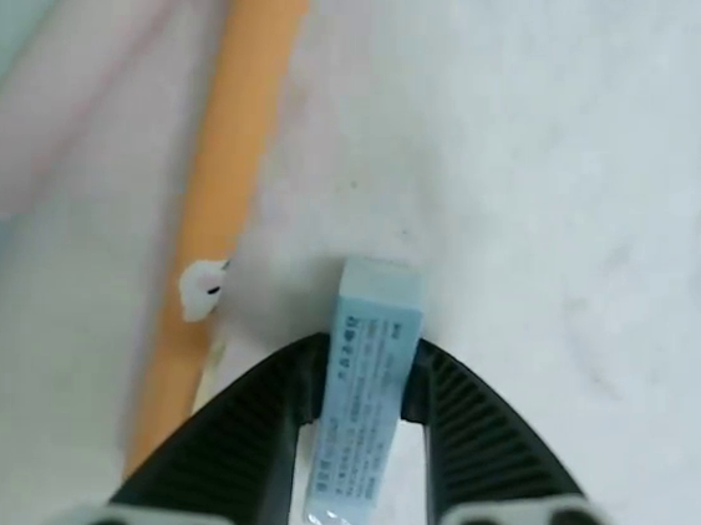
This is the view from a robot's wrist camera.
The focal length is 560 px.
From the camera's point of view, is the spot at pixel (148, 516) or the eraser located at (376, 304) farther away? The eraser located at (376, 304).
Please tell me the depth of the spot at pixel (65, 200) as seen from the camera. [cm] ~13.3 cm.
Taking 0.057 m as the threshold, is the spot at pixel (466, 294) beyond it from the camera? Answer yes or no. Yes.
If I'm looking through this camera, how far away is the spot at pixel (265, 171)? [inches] ~5.1 in.
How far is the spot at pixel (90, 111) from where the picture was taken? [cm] ~12.3 cm.
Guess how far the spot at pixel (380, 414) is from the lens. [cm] ~13.0 cm.
